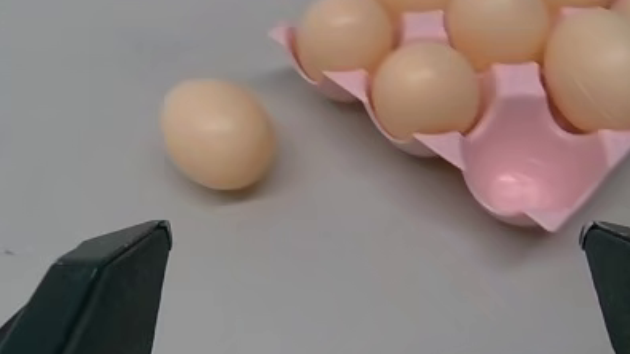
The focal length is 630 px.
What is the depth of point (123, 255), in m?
0.081
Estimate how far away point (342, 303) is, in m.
0.195
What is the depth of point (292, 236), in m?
0.211
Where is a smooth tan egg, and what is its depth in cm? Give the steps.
Location: (425, 90)
Edges: (370, 96), (479, 81)
Size in pixels = sqrt((479 - 370)^2 + (96 - 81)^2) = 110 px
True size: about 4.1 cm
Depth = focal length * true size / size in pixels = 630 * 4.1 / 110 = 23.5 cm
